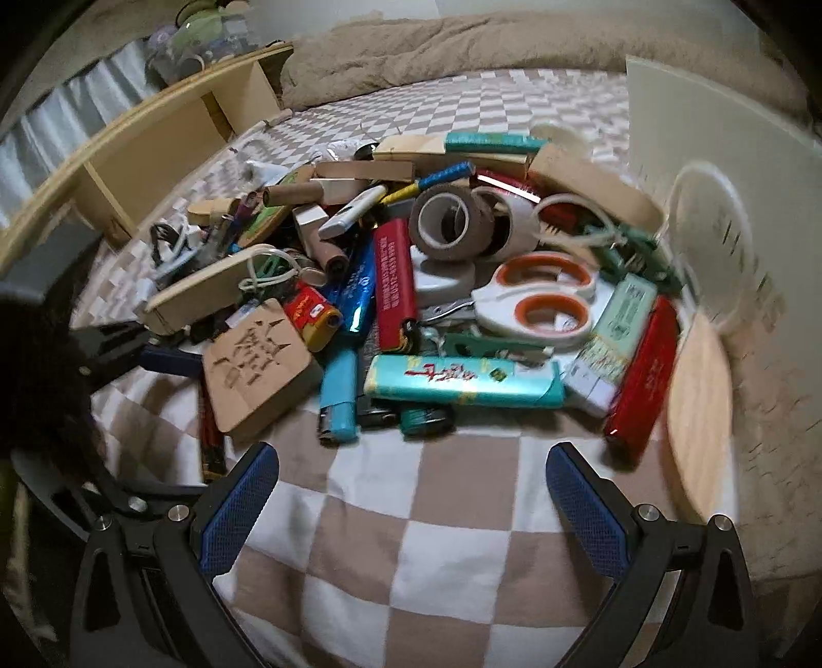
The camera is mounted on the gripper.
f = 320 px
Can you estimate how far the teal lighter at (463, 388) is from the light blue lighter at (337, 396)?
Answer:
roughly 2.4 in
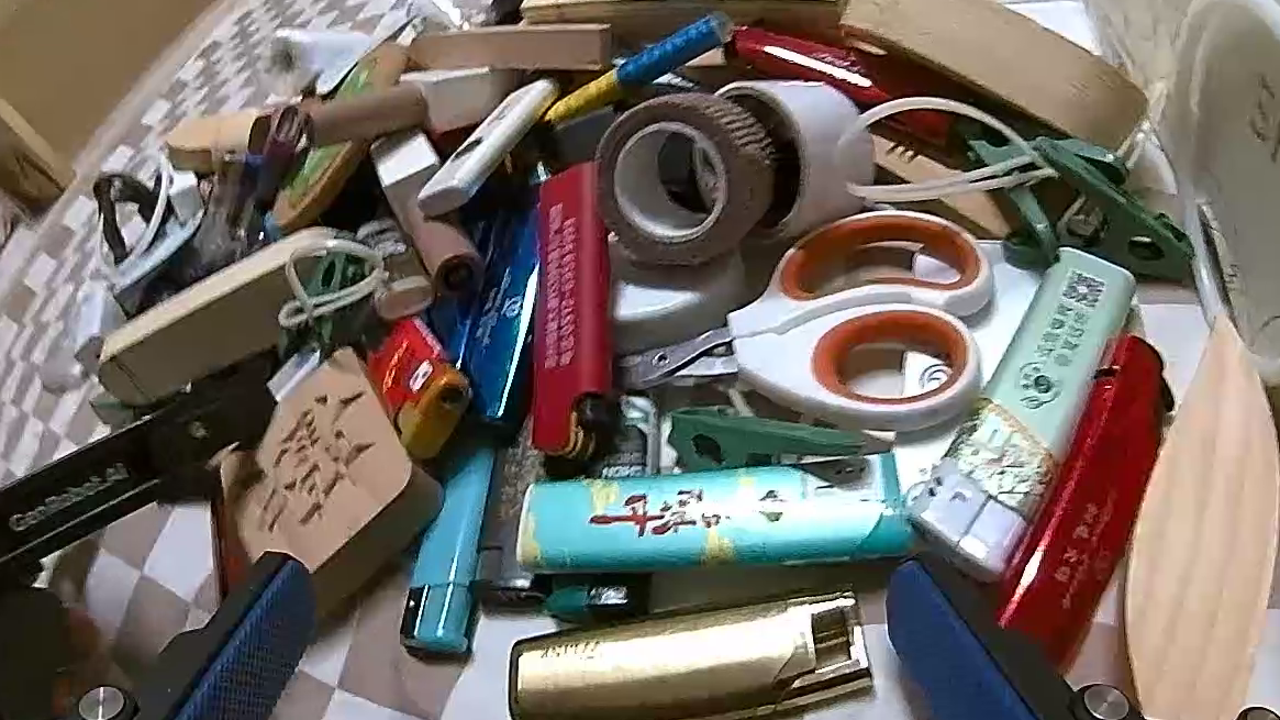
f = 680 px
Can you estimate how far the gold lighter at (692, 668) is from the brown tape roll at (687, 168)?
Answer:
roughly 4.8 in
